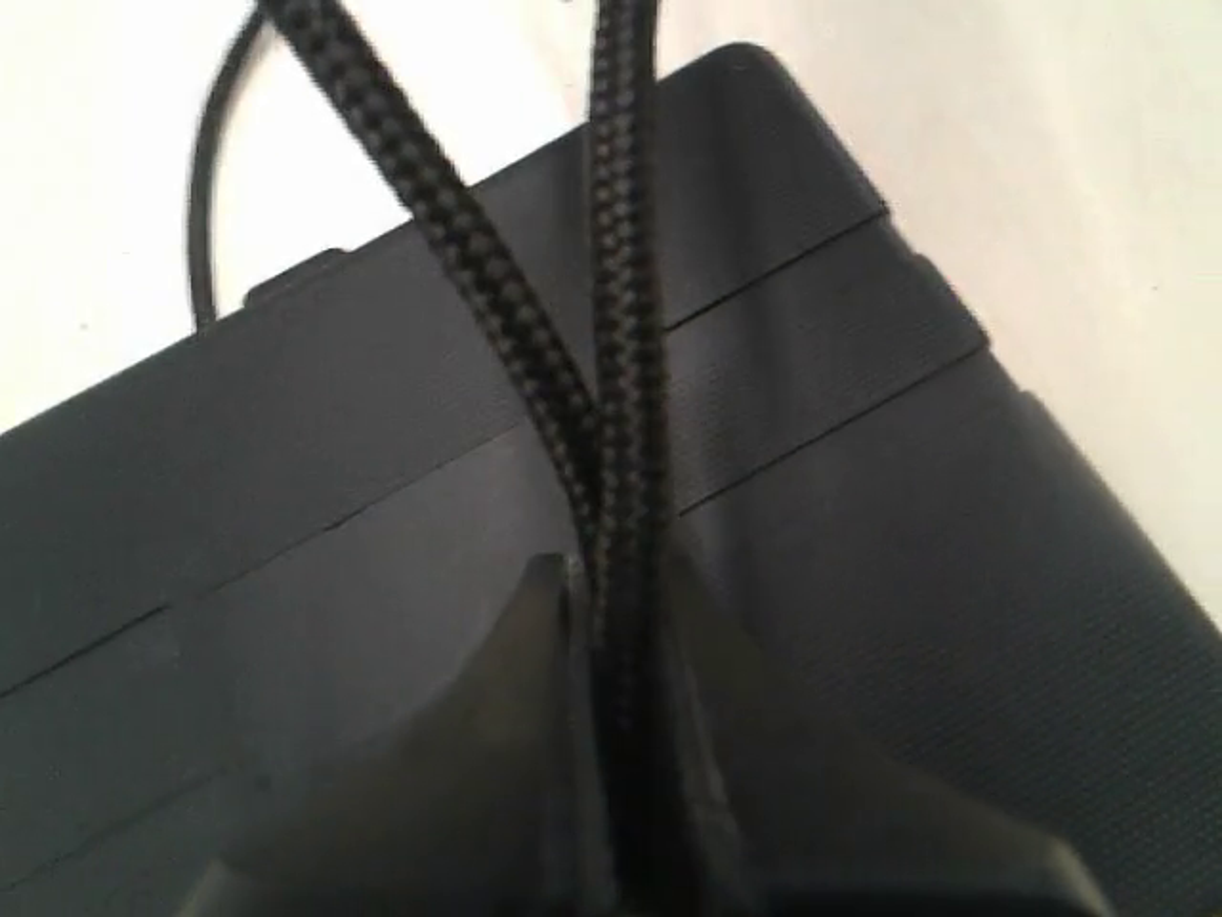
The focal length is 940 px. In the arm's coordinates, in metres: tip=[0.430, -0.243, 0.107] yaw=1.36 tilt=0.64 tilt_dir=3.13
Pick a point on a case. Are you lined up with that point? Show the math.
Case: at (917, 575)
Where the gripper would land, going straight down: (663, 669)
Offset right in the image ≈ 0.048 m
Offset up in the image ≈ 0.018 m
Image right, in the arm's axes = (cos(yaw), sin(yaw)) = (cos(1.36), sin(1.36)) = (0.209, 0.978)
Image up, in the arm's axes = (-sin(yaw), cos(yaw)) = (-0.978, 0.209)
Move = offset right × image right + offset up × image up = 0.048 × (0.209, 0.978) + 0.018 × (-0.978, 0.209) = (-0.008, 0.051) m
Goal = tip + move = (0.430, -0.243) + (-0.008, 0.051) = (0.422, -0.192) m
Length of the move = √((-0.008)² + 0.051²) = 0.052 m
Lined up (within 0.02 m)? 0.052 ≥ 0.02, so no
